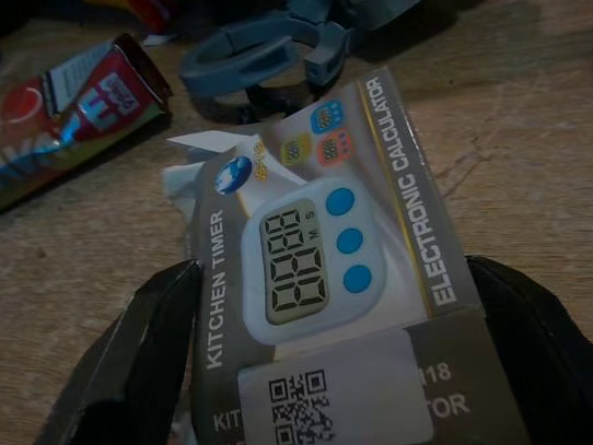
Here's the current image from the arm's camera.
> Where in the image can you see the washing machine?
No washing machine in this image
> Tell me the distance from the camera to the kitchen timer pack located at (330, 292). In centimetres, please.
9.7 cm
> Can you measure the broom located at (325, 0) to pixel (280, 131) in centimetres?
Not found
> How far is pixel (320, 332) located from pixel (348, 331) in centimetres?
0.6 cm
